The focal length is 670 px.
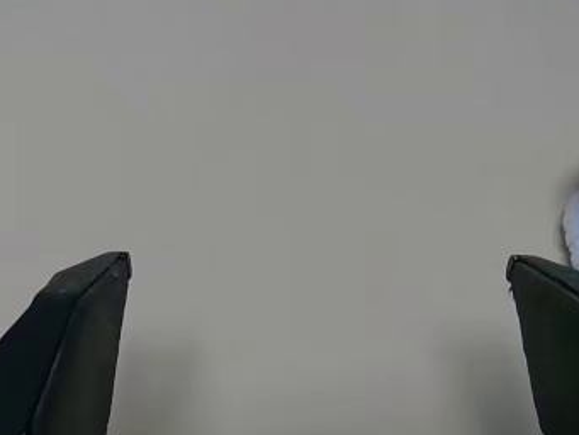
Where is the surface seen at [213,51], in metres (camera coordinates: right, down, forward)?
(-0.030, -0.064, 0.256)

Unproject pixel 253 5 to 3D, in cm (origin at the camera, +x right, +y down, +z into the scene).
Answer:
(-1.5, -8.9, 28.1)

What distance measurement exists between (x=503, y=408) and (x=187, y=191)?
0.342ft

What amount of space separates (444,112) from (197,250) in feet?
0.312

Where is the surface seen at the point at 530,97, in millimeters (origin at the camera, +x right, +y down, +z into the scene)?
(79, -40, 223)

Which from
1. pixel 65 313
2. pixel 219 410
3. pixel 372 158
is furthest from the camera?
pixel 372 158

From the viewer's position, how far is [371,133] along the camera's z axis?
0.214 metres

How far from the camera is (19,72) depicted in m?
0.251

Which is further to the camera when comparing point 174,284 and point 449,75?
point 449,75

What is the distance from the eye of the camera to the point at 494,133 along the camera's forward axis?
21.1cm

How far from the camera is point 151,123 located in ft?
0.732

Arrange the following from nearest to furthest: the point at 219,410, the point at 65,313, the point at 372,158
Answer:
the point at 65,313, the point at 219,410, the point at 372,158

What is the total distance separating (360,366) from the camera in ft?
0.494

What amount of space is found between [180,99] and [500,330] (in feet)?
0.438

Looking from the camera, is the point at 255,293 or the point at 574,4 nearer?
the point at 255,293

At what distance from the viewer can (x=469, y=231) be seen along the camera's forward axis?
18.0 cm

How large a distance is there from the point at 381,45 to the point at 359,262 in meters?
0.111

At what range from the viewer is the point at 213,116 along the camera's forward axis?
22.4 centimetres

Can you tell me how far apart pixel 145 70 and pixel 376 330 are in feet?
0.468

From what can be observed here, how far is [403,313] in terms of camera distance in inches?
6.34

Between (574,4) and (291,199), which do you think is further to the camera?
(574,4)

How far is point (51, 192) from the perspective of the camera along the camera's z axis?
7.83 inches

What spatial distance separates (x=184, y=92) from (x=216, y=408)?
127 millimetres
